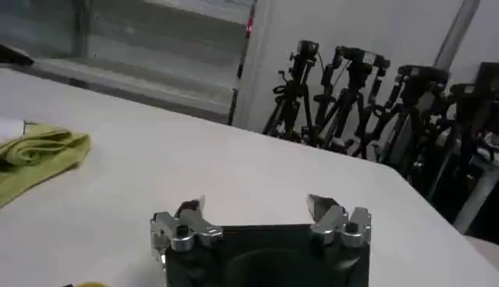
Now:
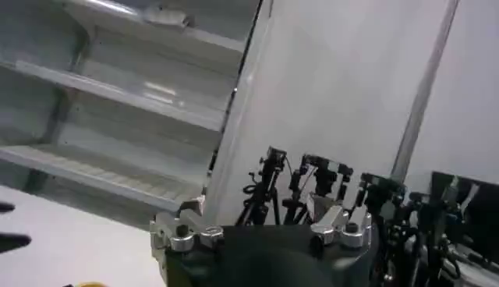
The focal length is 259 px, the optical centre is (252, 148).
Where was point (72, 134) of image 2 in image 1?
[99, 46]
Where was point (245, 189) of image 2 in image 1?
[276, 90]
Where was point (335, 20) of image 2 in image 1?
out of view
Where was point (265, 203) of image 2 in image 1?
[297, 99]
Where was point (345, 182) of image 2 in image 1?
[379, 77]
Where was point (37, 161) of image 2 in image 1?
[75, 71]
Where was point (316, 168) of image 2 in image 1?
[350, 61]
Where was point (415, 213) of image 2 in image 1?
[454, 105]
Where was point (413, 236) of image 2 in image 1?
[447, 130]
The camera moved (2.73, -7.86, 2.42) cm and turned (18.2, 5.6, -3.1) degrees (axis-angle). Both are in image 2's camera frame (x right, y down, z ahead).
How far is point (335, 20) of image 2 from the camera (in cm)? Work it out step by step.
Match in image 1: out of view, so can't triangulate
Depth ≈ 156.7 cm
